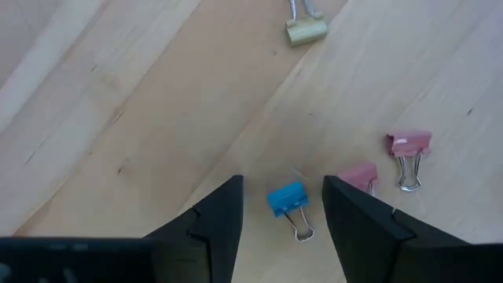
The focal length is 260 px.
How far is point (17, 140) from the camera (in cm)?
10.0
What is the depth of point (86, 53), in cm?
9.6
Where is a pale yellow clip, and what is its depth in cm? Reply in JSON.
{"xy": [306, 31], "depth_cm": 9.2}
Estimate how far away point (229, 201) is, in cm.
7.9
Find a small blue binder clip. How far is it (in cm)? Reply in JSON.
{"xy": [287, 199], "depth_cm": 9.7}
